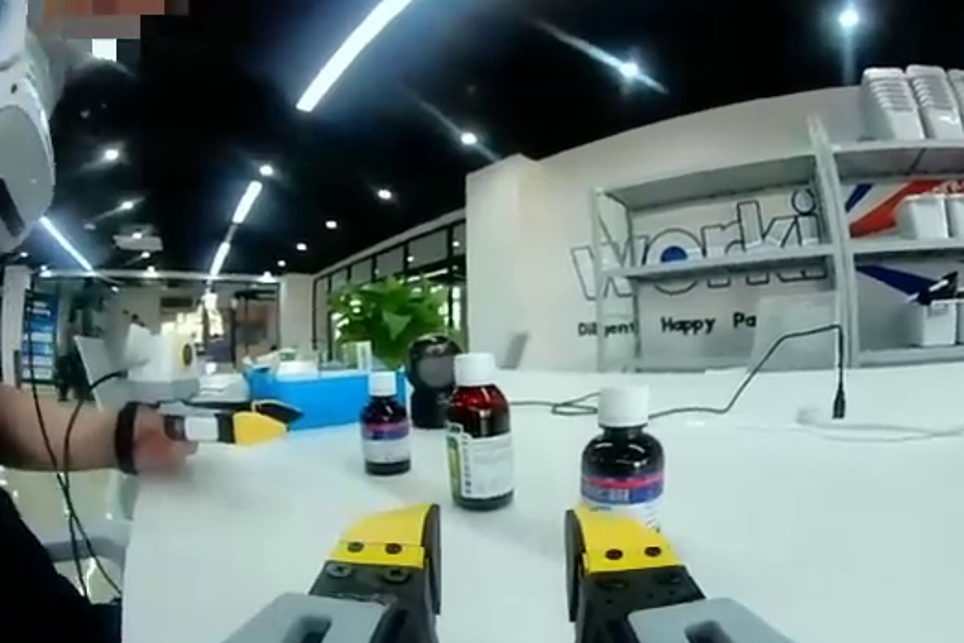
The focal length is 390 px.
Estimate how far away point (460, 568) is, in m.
0.189
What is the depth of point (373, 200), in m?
4.408
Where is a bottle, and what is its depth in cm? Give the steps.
Position in the image: (477, 411)
Opposite edges: (447, 431), (508, 431)
Size in the image = 508 - 447 = 61 px
Actual size ≈ 4.3 cm
Depth = focal length · actual size / size in the image = 390 · 4.3 / 61 = 27.5 cm
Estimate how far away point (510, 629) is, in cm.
13.5
